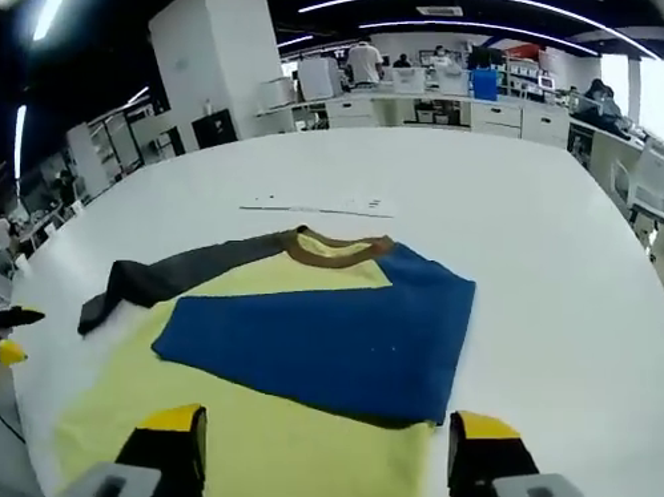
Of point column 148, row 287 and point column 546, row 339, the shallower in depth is point column 546, row 339.
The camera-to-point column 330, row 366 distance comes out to 20.9 centimetres.
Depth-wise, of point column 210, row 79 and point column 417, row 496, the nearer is point column 417, row 496.
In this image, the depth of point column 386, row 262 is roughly 30.2 centimetres.
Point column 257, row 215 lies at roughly 46.8 centimetres from the camera.
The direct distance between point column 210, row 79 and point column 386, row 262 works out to 290.9 centimetres.
